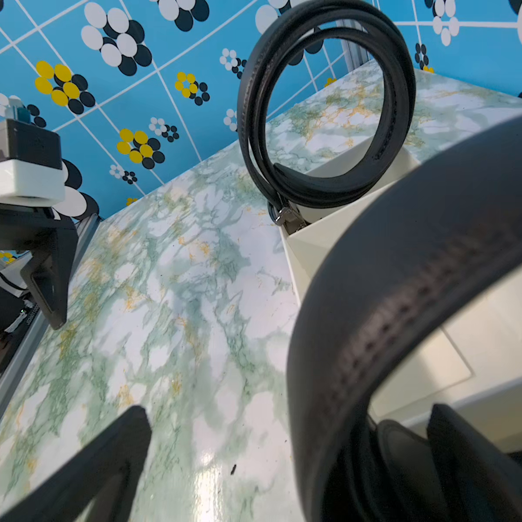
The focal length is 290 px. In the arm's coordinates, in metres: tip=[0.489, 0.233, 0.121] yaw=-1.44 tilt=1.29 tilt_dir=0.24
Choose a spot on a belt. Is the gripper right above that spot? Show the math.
Belt: pixel (286, 185)
Spot straight below the gripper: (349, 491)
Error right in the picture ~ -0.002 m
Error up in the picture ~ 0.160 m
Picture right, in the arm's axes = (cos(yaw), sin(yaw)) = (cos(-1.44), sin(-1.44)) = (0.130, -0.991)
Picture up, in the arm's axes = (-sin(yaw), cos(yaw)) = (0.991, 0.130)
Move = error right * picture right + error up * picture up = -0.002 * (0.130, -0.991) + 0.160 * (0.991, 0.130) = (0.158, 0.023) m
Target = tip + move = (0.489, 0.233) + (0.158, 0.023) = (0.647, 0.256) m
Length of the move = sqrt(0.158**2 + 0.023**2) = 0.160 m
Lined up (within 0.02 m)? 0.160 >= 0.02, so no
